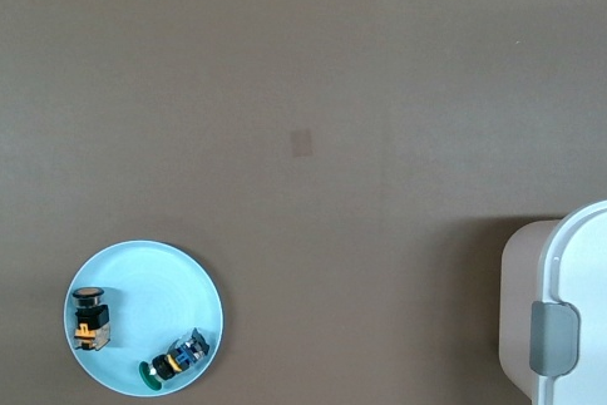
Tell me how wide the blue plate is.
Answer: Roughly 185 mm
